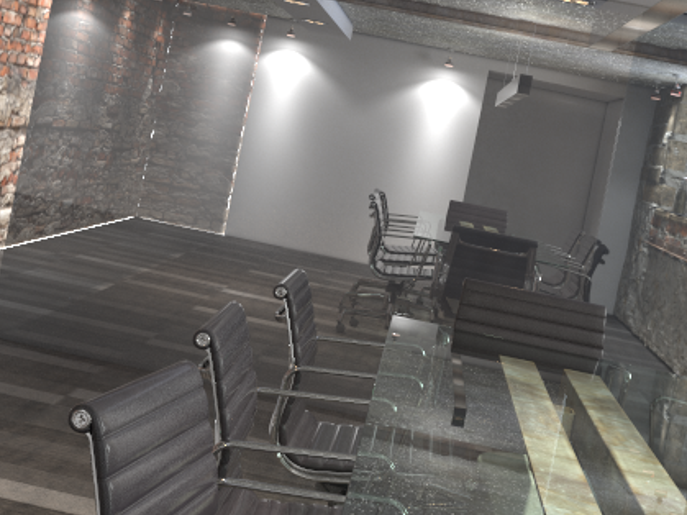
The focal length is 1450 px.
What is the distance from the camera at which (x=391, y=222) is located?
6.46 metres

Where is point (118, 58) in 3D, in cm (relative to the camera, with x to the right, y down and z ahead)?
(-101, -90, 649)

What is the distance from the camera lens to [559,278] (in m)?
6.43

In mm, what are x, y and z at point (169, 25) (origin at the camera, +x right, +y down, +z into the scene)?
(-782, -1043, 6460)

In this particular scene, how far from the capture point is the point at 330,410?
652cm

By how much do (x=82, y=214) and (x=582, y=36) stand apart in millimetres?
2365

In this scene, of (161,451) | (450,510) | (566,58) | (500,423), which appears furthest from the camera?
(566,58)

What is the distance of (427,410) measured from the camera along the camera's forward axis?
3.04 metres

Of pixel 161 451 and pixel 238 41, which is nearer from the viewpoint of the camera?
pixel 161 451

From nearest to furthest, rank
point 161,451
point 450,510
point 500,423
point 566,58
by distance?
point 161,451 < point 450,510 < point 500,423 < point 566,58

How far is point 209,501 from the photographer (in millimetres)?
2294

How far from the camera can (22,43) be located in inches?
243

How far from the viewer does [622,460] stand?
294 centimetres

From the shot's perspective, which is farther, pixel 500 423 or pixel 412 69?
pixel 412 69

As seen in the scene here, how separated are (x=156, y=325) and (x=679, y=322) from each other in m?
2.30

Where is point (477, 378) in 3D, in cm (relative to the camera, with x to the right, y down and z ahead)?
(33, 29, 361)

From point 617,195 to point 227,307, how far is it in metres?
3.66

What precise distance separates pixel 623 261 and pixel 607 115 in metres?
0.64

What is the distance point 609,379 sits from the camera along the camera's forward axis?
405 centimetres

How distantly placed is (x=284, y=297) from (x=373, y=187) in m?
2.88

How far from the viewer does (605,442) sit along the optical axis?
122 inches

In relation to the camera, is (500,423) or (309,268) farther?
(309,268)

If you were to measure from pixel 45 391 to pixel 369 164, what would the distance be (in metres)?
1.74
